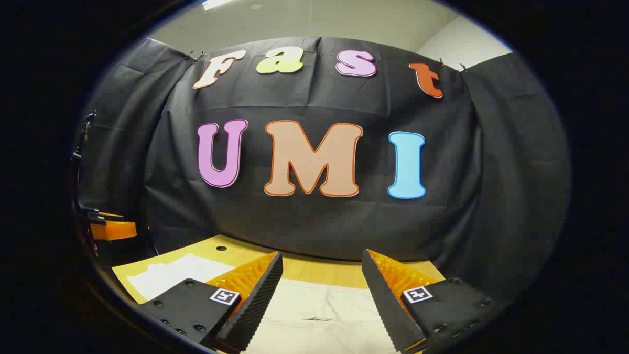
[INFO] distance between the surface at (295,109) and the table near (311,268): 68.8 cm
[INFO] distance the surface at (274,215) to the surface at (210,166): 34.1 cm
[INFO] the table near (311,268) range from camera: 56.2 cm
[INFO] depth reading for the surface at (274,215): 60.4 cm
[INFO] distance the surface at (235,202) to the surface at (371,179): 53.1 cm
[INFO] distance between the surface at (244,187) and the surface at (420,140): 72.5 cm
